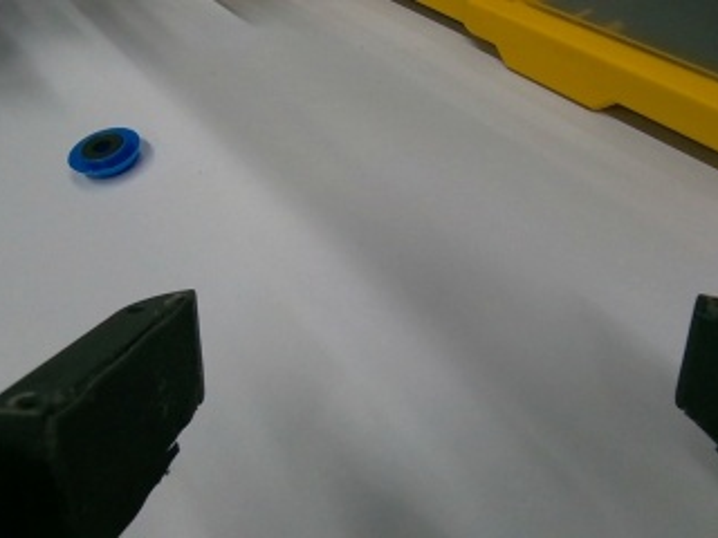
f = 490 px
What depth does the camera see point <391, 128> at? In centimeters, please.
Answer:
20.8
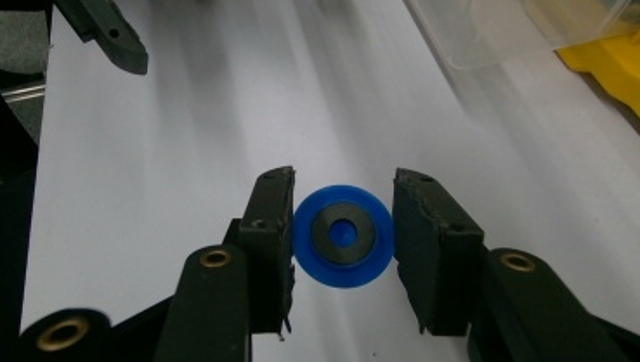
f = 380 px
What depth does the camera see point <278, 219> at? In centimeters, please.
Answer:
7.3
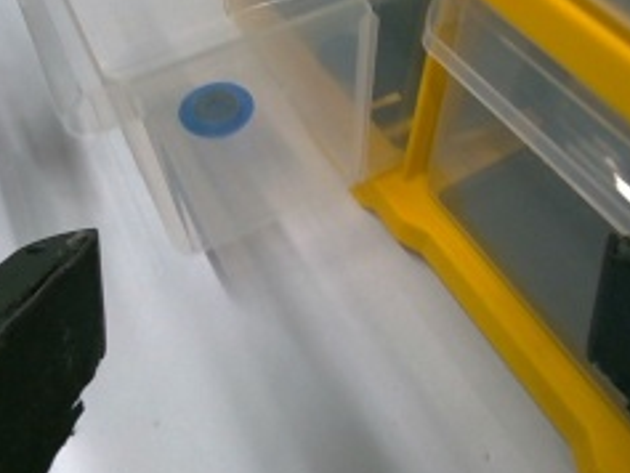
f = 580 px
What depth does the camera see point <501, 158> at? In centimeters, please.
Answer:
16.7
